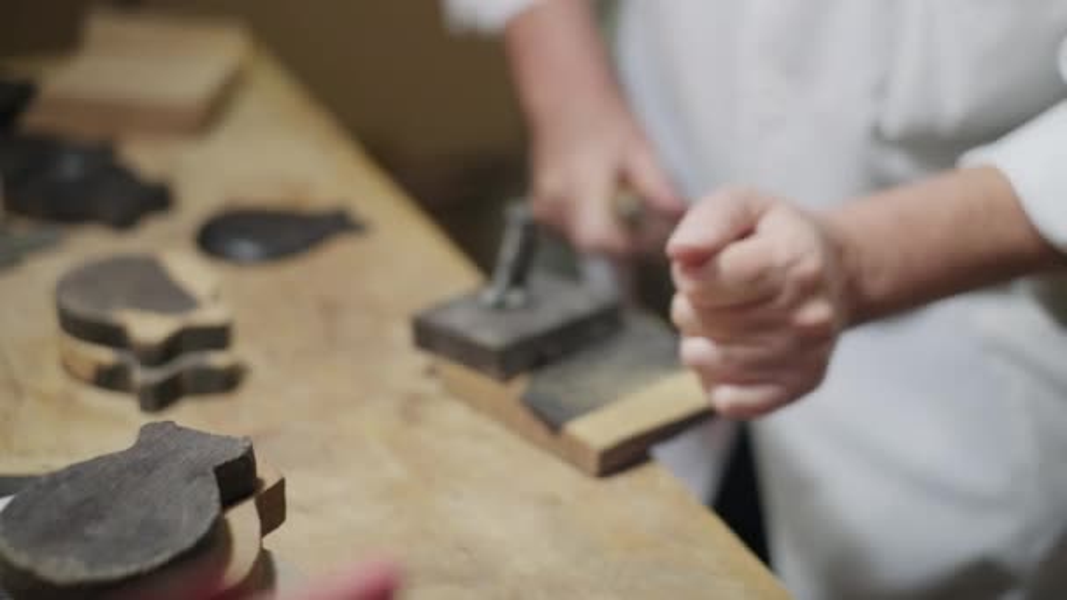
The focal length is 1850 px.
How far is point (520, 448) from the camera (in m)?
0.865
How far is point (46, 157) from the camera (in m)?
1.100
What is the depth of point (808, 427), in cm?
97.2
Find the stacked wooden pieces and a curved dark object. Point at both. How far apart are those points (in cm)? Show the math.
Stacked wooden pieces: pixel (567, 372), depth ~ 89.4 cm
Curved dark object: pixel (144, 306), depth ~ 89.3 cm
Difference in the image plane ~ 20.7 cm
Depth difference = 89.4 - 89.3 = 0.1 cm
Distance = sqrt(difference in the image plane**2 + depth difference**2) = sqrt(20.7**2 + 0.1**2) = 20.7 cm
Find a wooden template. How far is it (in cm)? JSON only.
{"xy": [590, 402], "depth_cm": 86.9}
